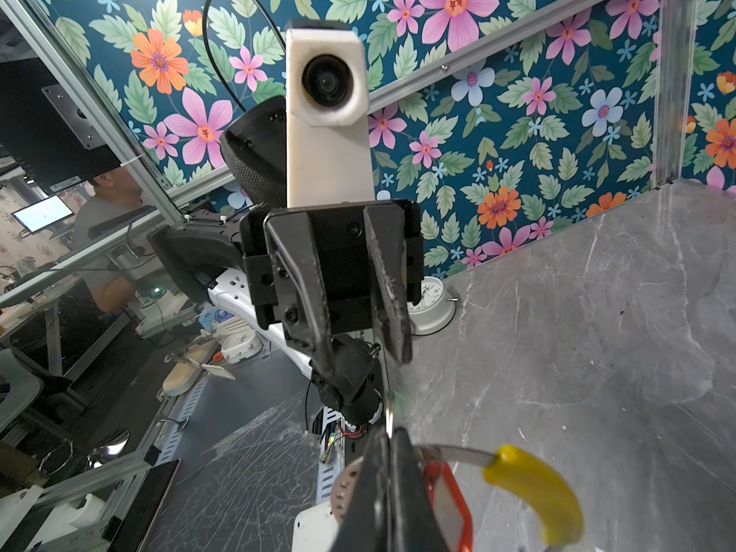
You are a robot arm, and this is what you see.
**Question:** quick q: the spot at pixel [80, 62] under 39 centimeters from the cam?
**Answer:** no

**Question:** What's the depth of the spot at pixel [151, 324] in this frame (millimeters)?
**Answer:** 1185 millimeters

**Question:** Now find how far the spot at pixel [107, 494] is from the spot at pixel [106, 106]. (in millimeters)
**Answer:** 689 millimeters

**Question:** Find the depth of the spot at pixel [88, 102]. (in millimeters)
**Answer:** 550 millimeters

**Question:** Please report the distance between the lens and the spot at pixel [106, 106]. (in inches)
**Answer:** 22 inches

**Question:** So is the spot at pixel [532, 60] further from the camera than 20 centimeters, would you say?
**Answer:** yes

